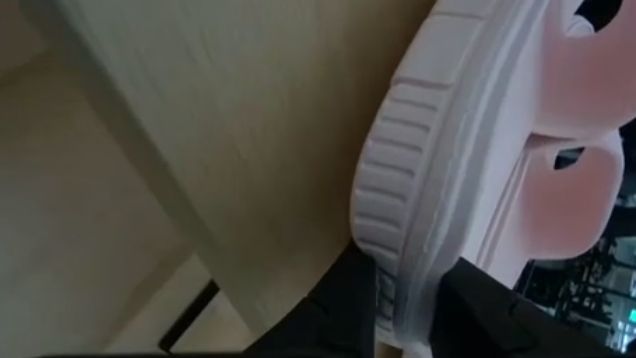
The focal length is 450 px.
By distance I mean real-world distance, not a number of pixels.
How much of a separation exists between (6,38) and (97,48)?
0.473ft

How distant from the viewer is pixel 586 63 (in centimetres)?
13.7

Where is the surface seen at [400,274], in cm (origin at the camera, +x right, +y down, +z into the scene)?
(1.7, 1.9, 8.9)

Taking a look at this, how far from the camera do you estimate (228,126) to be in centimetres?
9.1

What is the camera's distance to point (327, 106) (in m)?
0.114

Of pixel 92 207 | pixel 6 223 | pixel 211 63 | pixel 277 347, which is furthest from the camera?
pixel 92 207

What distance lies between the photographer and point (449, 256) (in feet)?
0.282

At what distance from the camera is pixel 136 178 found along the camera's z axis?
9.35 inches

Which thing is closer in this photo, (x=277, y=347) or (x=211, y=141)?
(x=277, y=347)

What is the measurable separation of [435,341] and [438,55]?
58mm

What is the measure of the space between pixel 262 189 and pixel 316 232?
0.028 m

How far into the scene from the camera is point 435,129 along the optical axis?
8.5 cm

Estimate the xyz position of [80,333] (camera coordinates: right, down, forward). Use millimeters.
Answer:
(-118, 77, 233)

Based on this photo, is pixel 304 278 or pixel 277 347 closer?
pixel 277 347

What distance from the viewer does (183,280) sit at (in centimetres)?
28.0

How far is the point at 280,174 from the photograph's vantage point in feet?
0.351

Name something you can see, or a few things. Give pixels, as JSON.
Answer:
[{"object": "pink slide", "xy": [522, 113]}]
